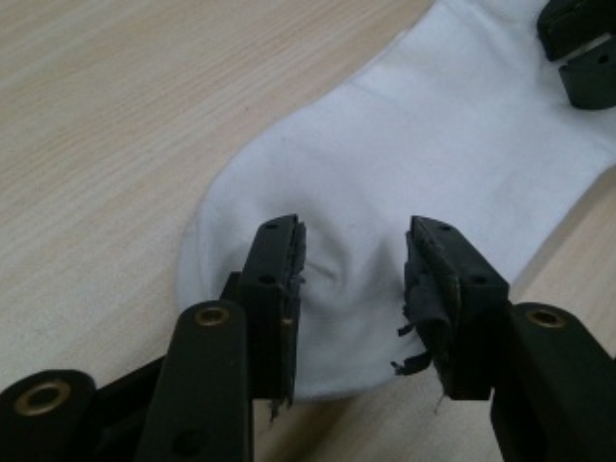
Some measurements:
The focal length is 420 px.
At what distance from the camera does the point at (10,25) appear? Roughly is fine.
~15 centimetres
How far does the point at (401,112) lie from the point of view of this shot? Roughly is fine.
~14 centimetres
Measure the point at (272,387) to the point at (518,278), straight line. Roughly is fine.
~9 centimetres
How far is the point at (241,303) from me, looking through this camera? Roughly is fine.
~7 centimetres
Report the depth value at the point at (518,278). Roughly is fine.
~12 centimetres
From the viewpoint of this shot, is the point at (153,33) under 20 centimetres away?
yes
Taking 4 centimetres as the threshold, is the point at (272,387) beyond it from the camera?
yes
